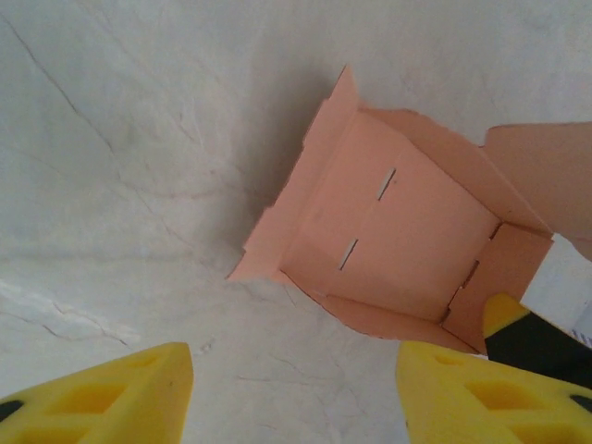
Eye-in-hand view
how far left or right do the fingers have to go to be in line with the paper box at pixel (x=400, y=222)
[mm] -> 67 millimeters right
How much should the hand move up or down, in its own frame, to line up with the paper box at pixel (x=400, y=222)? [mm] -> 26 millimeters down
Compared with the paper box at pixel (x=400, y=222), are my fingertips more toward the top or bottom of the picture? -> bottom
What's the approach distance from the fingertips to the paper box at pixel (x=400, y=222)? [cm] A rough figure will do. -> 13 centimeters
